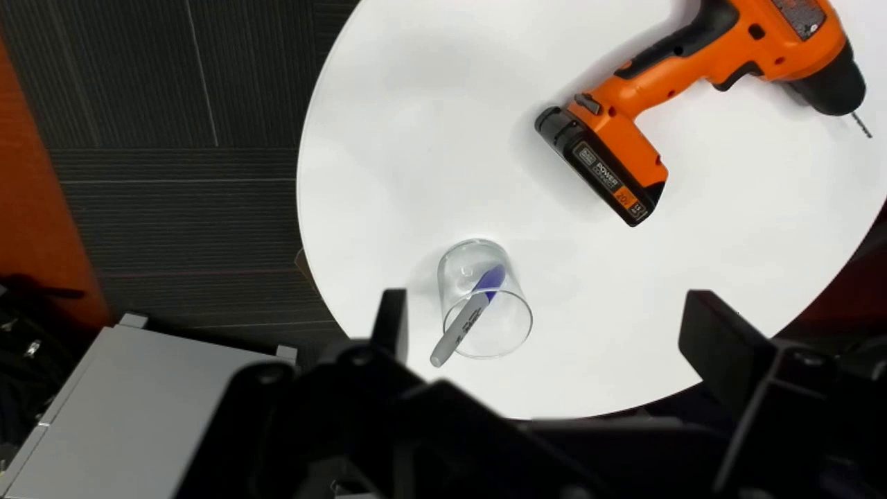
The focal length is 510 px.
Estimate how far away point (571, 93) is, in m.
0.439
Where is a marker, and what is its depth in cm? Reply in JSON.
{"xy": [494, 276], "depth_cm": 48.2}
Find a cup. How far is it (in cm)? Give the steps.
Location: (488, 314)
Endpoints: (480, 358), (489, 241)
Apparent size = sqrt((489 - 480)**2 + (358 - 241)**2) = 117 px
Real size ~ 11.7 cm
Depth = focal length * real size / apparent size = 510 * 11.7 / 117 = 51.0 cm
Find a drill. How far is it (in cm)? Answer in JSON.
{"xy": [774, 40], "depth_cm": 38.1}
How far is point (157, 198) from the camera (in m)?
1.157
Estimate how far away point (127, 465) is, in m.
1.043
